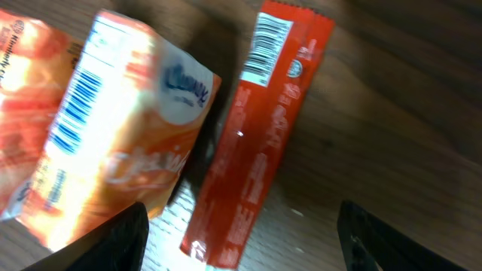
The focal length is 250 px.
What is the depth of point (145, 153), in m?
0.082
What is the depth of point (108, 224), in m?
0.074
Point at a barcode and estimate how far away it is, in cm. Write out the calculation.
Position in the image: (272, 29)
Edges: (254, 83), (275, 17)
Size in pixels = sqrt((275 - 254)**2 + (83 - 17)**2) = 69 px
Real size ~ 3.2 cm
Distance = focal length * real size / size in pixels = 250 * 3.2 / 69 = 11.6 cm
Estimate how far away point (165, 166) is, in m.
0.096
